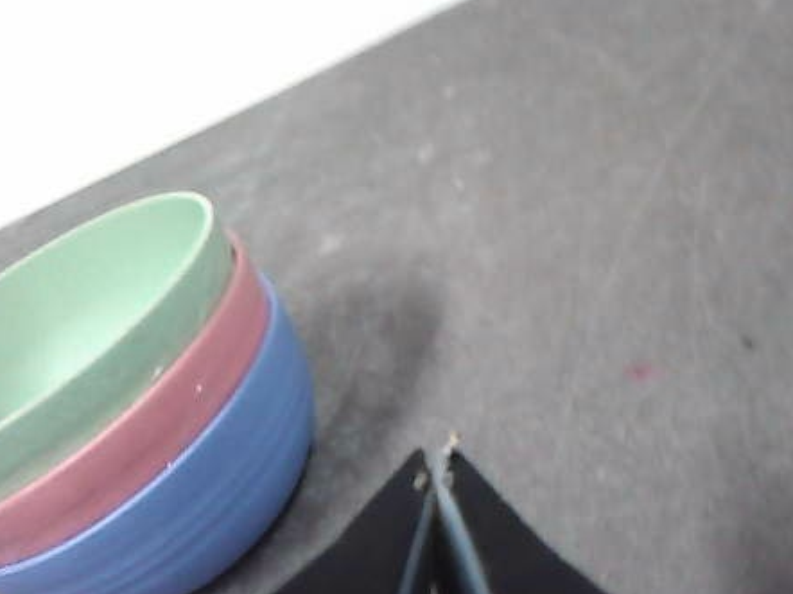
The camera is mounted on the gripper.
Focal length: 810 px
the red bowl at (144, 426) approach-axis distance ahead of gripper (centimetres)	9
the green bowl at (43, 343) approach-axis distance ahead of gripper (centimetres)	20
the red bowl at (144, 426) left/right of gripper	left
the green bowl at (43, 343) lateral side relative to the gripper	left
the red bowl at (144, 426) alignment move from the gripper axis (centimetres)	8 to the left and 4 down
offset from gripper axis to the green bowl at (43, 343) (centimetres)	17 to the left and 6 down
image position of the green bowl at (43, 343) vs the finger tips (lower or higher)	higher
